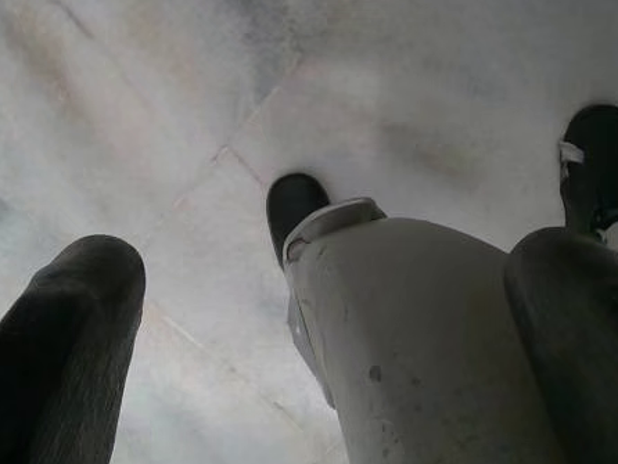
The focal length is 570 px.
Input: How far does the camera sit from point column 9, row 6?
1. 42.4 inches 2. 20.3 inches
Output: 2
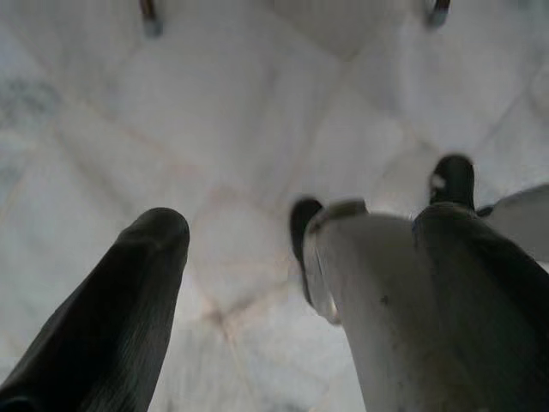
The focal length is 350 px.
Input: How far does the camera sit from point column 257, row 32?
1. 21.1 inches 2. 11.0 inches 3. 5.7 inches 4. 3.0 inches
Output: 1
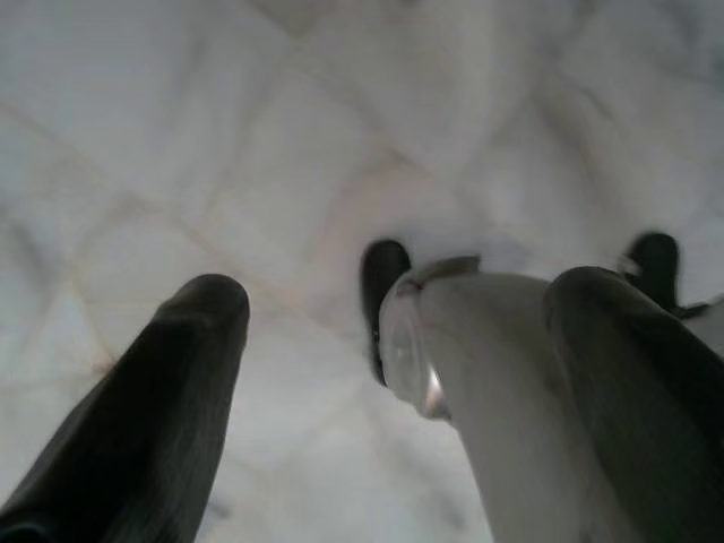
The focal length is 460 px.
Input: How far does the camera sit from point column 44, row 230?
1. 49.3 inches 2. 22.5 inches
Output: 2
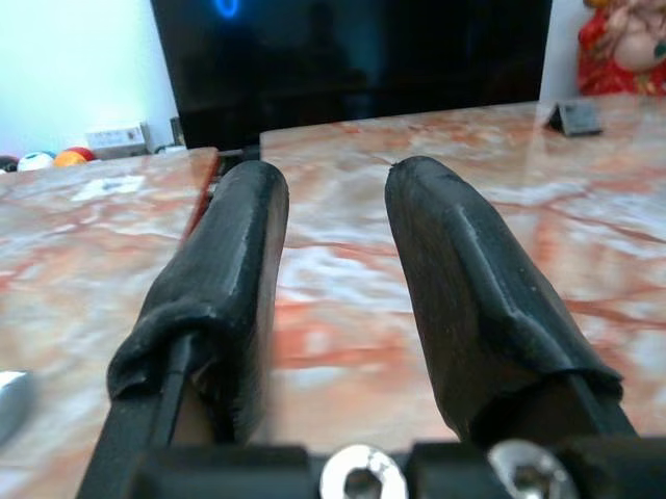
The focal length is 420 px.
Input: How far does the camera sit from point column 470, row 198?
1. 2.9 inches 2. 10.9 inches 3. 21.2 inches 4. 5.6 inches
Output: 1
